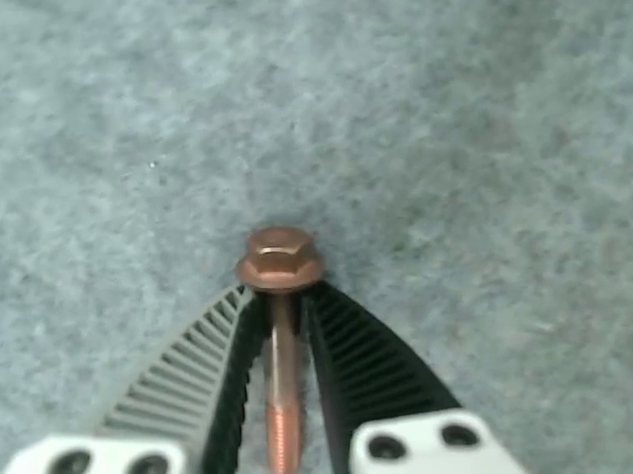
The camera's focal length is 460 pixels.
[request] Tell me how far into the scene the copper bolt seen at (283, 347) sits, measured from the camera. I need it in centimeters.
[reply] 11.6
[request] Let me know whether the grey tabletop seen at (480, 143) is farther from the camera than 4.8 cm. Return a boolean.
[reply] true
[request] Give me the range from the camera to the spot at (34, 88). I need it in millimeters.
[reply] 100
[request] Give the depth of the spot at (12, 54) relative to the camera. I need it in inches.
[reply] 3.8
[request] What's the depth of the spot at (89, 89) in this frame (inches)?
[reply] 3.9
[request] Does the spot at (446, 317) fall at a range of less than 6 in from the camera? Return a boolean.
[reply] true
